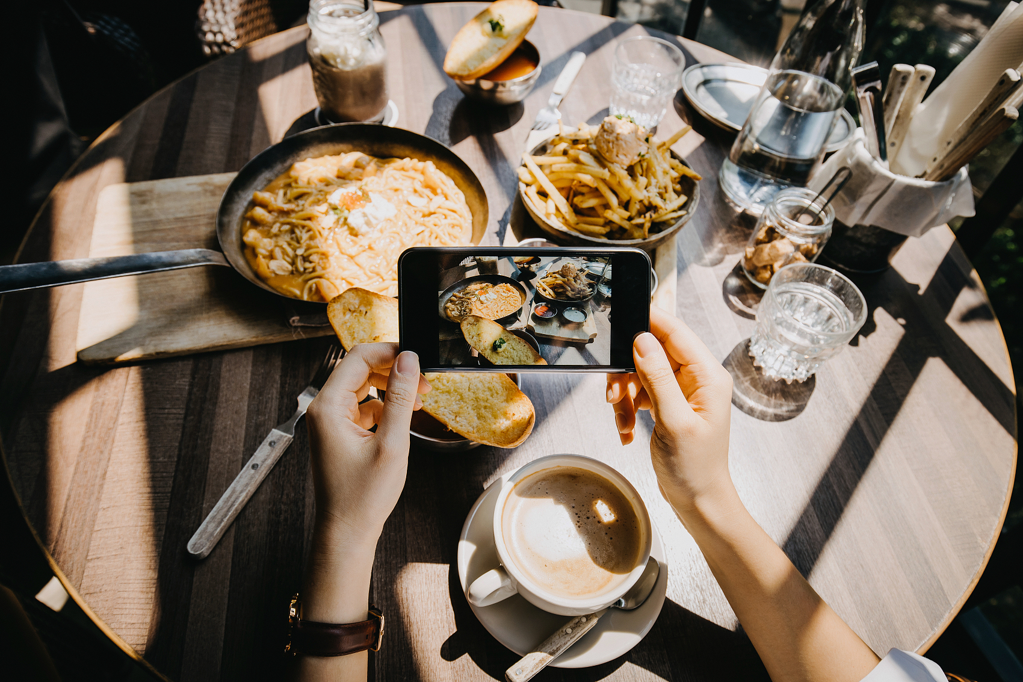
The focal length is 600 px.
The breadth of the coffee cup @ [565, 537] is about 9.7 cm.
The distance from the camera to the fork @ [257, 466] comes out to 41.3 cm.
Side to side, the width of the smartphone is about 7.8 cm.
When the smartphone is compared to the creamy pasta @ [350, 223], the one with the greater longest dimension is the creamy pasta.
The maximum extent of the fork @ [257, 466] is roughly 17.3 cm.
